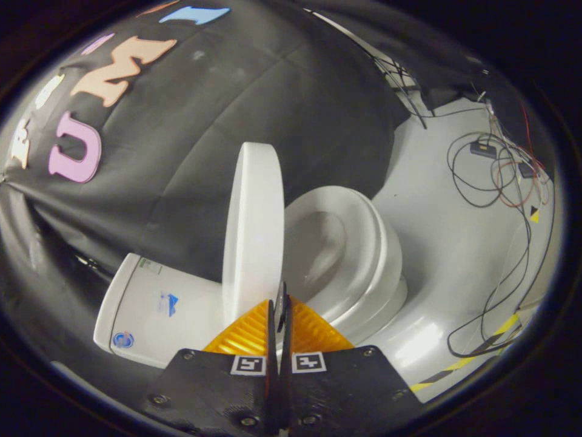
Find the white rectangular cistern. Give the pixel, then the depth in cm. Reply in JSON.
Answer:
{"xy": [151, 312], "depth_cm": 31.5}

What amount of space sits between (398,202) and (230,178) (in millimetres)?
622

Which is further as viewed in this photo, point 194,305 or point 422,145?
point 422,145

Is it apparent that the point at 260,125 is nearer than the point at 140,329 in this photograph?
No

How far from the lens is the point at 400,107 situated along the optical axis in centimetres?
70.4

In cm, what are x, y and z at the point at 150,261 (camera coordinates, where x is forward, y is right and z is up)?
(45.4, -40.2, -13.7)

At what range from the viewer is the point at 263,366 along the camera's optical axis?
5.8 cm

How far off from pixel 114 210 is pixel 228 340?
0.811m

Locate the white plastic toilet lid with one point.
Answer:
(253, 231)

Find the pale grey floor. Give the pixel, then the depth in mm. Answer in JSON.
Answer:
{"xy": [442, 243], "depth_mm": 463}

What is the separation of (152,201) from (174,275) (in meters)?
0.335

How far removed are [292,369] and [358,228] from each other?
26.9 centimetres

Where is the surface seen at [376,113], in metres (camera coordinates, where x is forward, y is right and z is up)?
(0.641, 0.348, 0.486)

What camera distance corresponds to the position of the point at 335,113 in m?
0.595

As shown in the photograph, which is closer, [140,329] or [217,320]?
[140,329]

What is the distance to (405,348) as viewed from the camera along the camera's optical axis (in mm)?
334

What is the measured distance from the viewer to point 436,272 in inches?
16.81

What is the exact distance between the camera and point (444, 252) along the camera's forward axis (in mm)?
445

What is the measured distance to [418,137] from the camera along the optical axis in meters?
0.727

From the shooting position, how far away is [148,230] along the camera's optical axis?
64.2 cm
